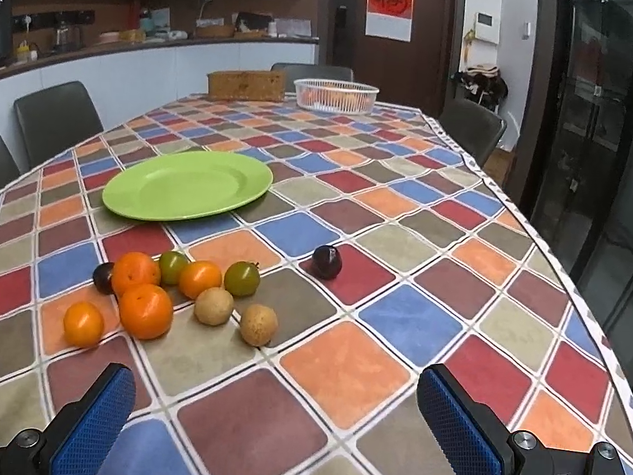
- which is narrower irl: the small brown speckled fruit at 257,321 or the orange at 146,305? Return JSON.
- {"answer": "small brown speckled fruit"}
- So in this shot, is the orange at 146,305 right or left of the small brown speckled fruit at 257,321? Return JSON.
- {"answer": "left"}
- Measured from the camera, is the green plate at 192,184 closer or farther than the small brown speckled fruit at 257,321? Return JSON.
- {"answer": "farther"}
